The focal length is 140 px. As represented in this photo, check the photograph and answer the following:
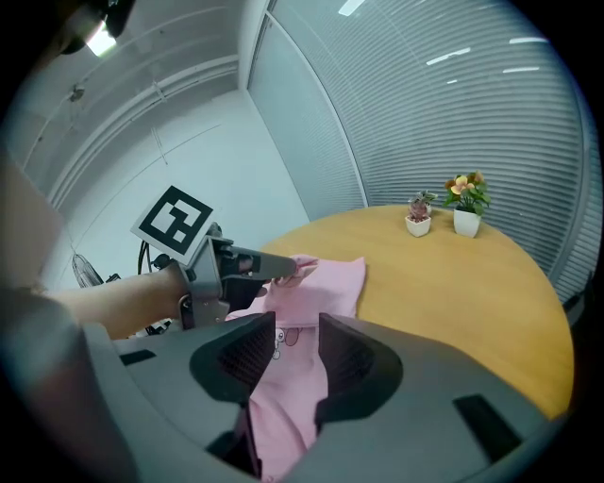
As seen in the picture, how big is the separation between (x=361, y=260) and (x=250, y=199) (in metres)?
1.762

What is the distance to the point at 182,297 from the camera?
0.119m

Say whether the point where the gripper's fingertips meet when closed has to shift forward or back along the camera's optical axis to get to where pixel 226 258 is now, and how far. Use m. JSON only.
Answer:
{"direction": "forward", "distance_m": 0.034}

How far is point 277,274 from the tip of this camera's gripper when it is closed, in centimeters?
7.2

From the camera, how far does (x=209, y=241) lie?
0.118 meters

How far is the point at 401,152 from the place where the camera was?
1.759 feet

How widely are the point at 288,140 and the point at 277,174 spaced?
19.96 inches

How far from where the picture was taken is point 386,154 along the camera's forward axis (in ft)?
2.012

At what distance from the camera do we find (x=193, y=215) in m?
0.114

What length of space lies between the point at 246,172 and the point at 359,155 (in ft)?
4.598

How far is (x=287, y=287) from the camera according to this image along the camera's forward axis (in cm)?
22.5

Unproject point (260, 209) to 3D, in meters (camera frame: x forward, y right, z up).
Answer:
(1.843, -0.497, 0.448)

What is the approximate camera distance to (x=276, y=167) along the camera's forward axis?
5.561ft

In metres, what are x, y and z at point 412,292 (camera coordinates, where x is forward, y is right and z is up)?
(0.209, 0.207, -0.090)

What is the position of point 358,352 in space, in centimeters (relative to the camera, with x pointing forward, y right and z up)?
(6.0, 3.1, -5.7)

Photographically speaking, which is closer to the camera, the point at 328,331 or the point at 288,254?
the point at 328,331

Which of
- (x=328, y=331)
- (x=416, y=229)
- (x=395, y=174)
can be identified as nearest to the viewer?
(x=328, y=331)

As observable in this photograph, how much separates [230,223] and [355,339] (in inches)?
78.57

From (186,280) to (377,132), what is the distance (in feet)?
3.028

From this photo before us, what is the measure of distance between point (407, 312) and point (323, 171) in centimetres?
120.5

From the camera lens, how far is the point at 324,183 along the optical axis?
123.1 centimetres

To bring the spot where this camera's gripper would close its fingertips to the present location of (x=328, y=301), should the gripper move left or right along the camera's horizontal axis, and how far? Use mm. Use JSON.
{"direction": "right", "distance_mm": 69}

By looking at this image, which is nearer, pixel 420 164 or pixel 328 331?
pixel 328 331

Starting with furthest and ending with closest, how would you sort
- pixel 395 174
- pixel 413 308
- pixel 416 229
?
pixel 395 174 → pixel 416 229 → pixel 413 308

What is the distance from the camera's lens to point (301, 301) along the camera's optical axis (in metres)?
0.300

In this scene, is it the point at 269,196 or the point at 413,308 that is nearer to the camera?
the point at 413,308

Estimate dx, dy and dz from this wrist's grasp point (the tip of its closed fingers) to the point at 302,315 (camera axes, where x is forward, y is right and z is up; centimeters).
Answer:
(16.2, 1.6, -9.2)
